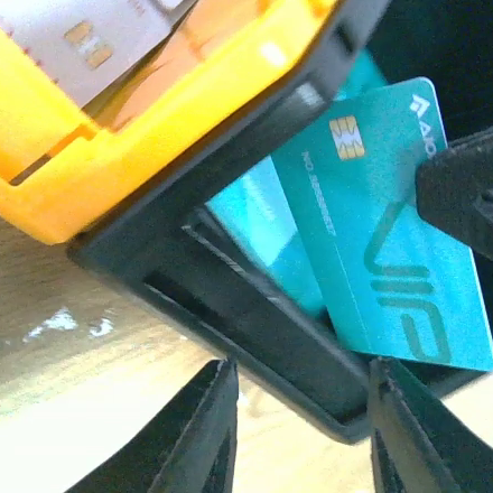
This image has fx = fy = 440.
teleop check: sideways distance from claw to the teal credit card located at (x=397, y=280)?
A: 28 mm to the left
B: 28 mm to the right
B: 28 mm to the right
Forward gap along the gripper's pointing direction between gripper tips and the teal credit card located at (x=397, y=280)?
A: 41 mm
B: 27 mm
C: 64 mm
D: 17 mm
A: 41 mm
